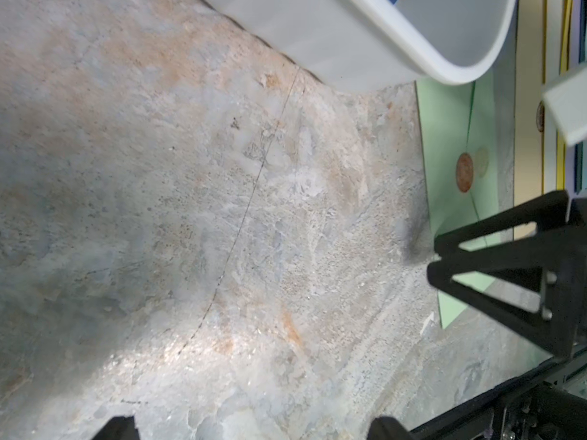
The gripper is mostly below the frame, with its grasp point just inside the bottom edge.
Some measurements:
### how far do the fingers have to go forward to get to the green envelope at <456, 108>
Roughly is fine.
8 in

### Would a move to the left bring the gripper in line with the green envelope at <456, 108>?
No

